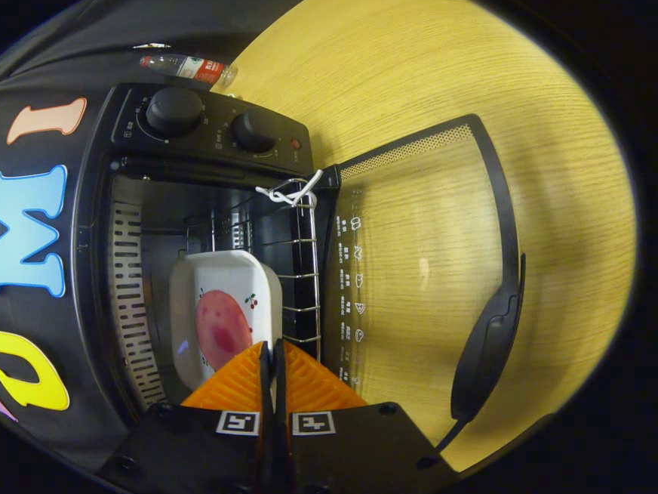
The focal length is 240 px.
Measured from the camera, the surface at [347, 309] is 19 centimetres away.
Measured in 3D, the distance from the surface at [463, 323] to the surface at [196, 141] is 22 centimetres.
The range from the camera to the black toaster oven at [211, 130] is 13 centimetres.
